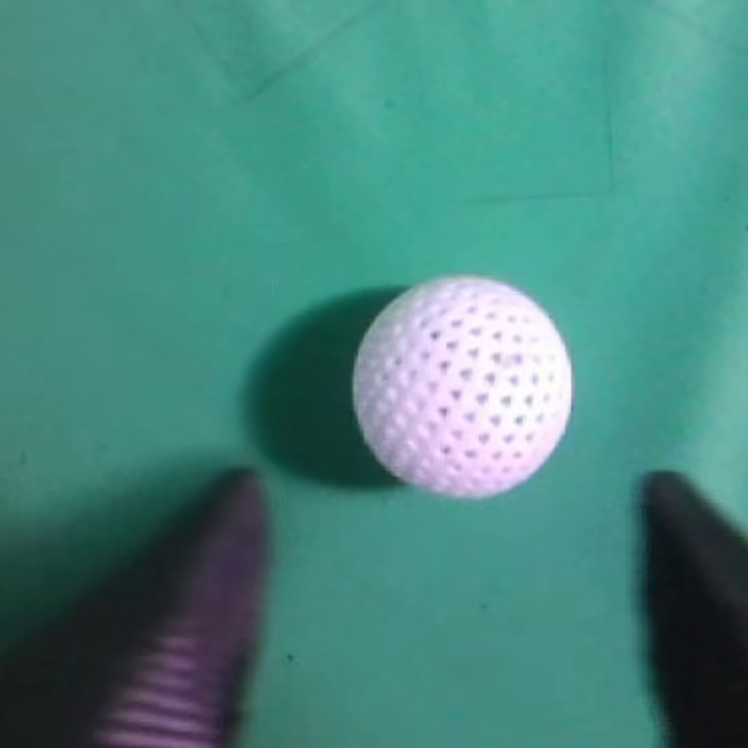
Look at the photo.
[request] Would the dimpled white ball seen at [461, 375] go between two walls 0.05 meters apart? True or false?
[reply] true
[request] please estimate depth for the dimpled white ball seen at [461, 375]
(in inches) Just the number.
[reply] 6
